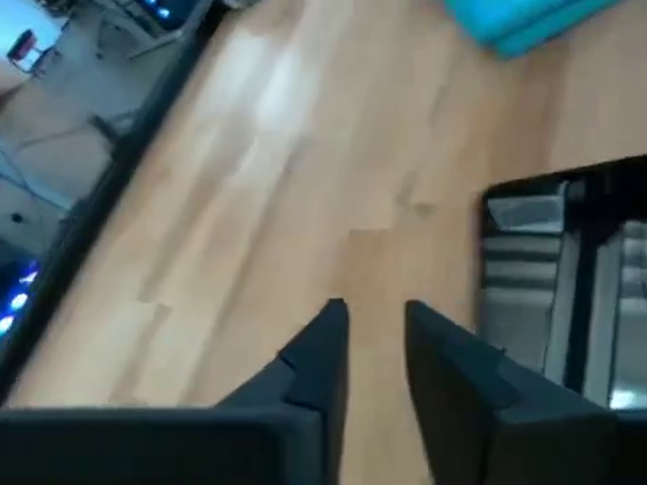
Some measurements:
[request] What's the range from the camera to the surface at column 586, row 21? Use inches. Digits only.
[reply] 7.0
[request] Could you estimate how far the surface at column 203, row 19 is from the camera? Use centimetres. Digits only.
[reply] 45.1
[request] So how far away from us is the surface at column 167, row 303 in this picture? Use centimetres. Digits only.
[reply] 27.0
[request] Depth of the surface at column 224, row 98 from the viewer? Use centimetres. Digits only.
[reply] 36.6
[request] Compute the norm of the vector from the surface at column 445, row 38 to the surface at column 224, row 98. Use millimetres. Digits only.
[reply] 200
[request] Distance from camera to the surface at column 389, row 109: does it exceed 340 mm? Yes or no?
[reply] No
